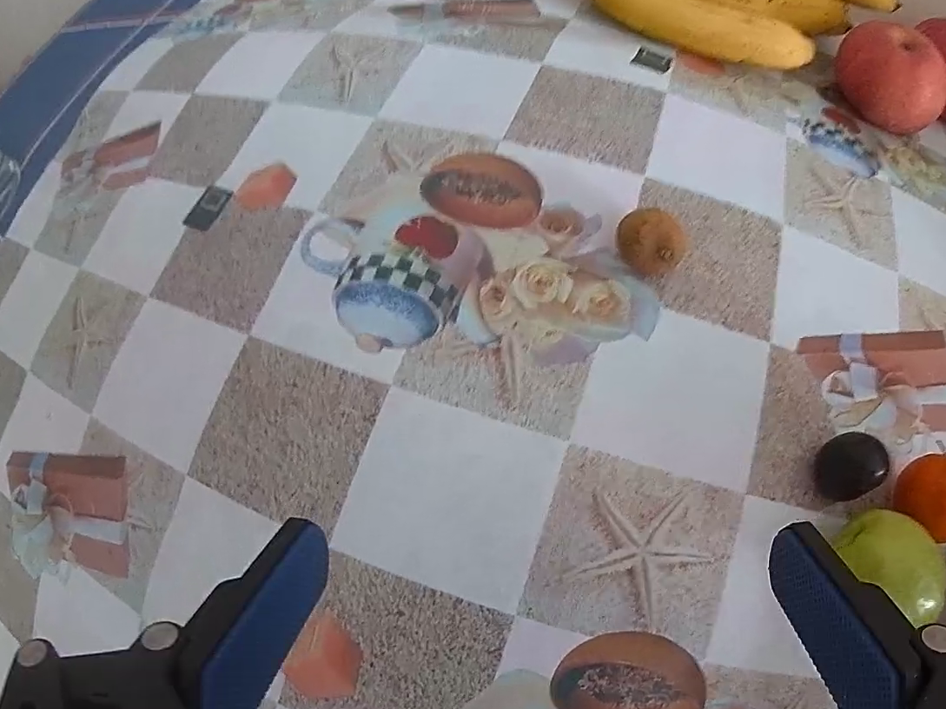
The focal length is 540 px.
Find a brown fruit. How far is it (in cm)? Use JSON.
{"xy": [653, 241], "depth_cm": 18.8}
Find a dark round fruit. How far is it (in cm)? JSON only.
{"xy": [850, 466], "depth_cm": 16.1}
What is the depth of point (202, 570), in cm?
15.5
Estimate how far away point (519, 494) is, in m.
0.17
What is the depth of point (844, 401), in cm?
19.1
